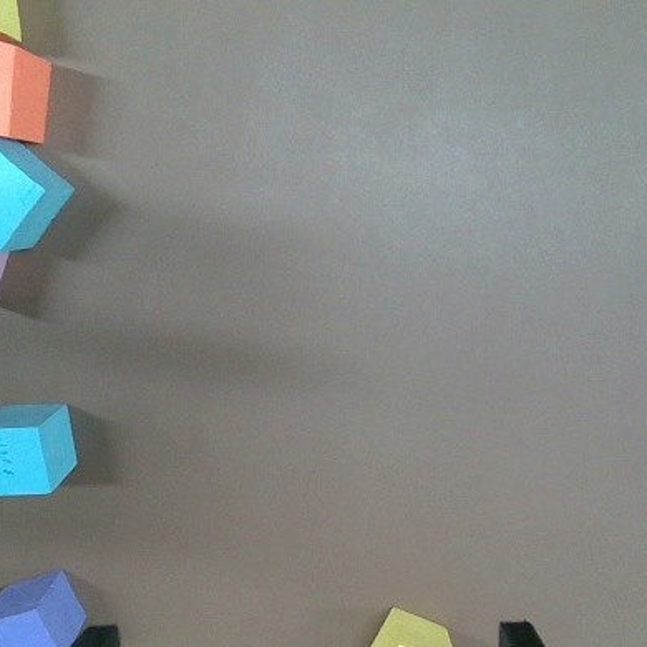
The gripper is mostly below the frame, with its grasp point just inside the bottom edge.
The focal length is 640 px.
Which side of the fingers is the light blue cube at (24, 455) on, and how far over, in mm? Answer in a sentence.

Relative to the jaws, the side-to-side position of the light blue cube at (24, 455) is 253 millimeters to the left.

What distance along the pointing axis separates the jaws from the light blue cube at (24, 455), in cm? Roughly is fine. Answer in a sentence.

The approach-axis offset between the TCP and the light blue cube at (24, 455) is 36 centimeters.

